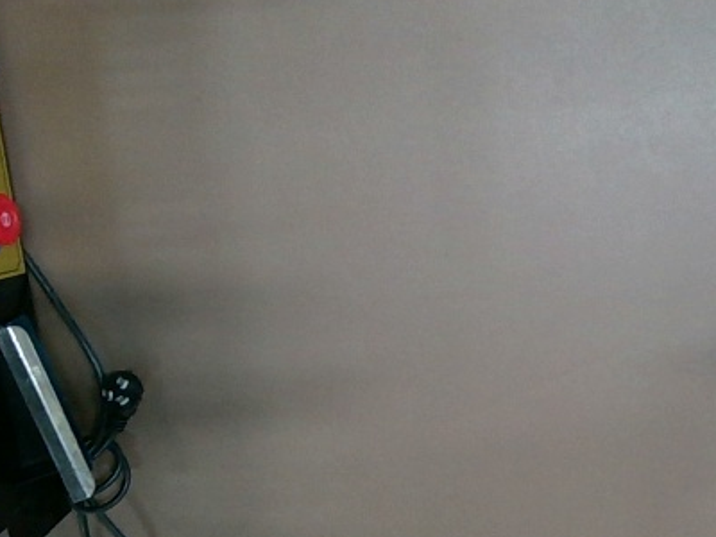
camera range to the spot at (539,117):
22.3 inches
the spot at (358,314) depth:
23.9 inches
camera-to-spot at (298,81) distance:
23.1 inches
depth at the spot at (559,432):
23.8 inches
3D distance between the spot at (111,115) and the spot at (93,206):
3.0 inches
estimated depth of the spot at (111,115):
23.8 inches
